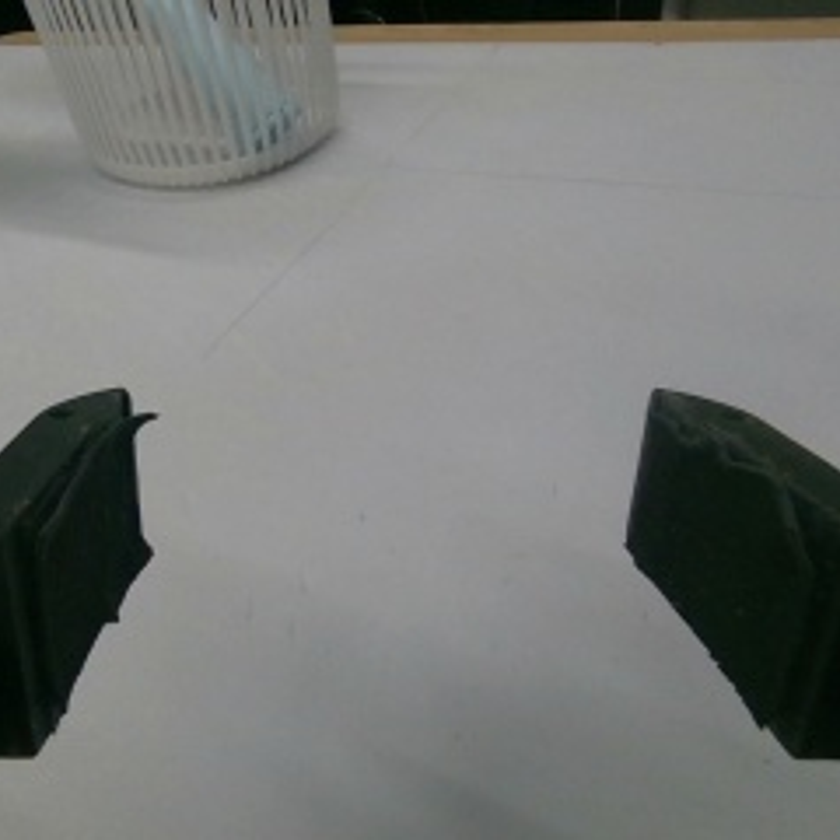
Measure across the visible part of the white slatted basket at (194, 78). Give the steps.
True size ≈ 11.6 cm
Opposite edges: (64, 92), (334, 92)
Apparent size = 334 - 64 = 270 px
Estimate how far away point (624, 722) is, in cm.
13.7
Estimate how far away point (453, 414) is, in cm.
20.2
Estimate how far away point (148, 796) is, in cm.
14.0
